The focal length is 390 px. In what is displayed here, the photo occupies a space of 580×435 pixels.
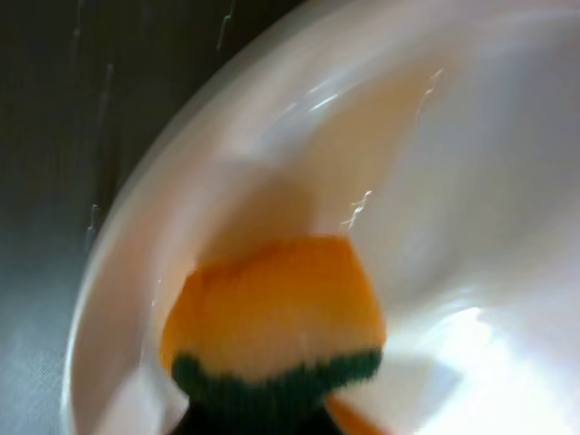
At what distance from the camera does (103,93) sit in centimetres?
6.7

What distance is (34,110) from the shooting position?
0.07 meters

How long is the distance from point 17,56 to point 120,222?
0.03m

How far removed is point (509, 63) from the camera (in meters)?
0.08

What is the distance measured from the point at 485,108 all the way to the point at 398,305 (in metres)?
0.05

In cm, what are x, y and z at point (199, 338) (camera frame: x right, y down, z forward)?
(-1.7, 2.3, 7.3)

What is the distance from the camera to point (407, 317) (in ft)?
0.31

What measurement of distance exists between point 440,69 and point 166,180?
5.7 centimetres

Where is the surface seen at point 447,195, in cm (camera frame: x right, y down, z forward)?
(3.4, -0.5, 8.7)

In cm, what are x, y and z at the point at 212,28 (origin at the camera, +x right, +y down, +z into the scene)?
(-1.3, -3.2, 6.5)

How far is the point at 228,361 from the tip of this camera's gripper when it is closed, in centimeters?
2.6

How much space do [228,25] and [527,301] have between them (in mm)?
89

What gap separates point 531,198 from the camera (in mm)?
89

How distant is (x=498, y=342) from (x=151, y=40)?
0.10m

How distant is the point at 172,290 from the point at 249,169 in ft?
0.10

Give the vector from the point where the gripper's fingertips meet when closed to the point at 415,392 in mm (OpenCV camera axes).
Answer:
(39, 10, 6)

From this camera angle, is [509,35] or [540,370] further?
[540,370]

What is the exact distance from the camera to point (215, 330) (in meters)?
0.07

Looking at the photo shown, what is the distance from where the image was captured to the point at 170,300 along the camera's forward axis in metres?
0.08

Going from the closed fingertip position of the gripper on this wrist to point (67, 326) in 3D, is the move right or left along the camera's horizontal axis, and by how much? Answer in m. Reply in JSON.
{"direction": "left", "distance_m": 0.042}

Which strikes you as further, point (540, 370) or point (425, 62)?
point (540, 370)

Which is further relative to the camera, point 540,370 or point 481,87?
point 540,370

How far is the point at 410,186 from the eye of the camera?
3.35 inches

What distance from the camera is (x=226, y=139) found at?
2.92 inches
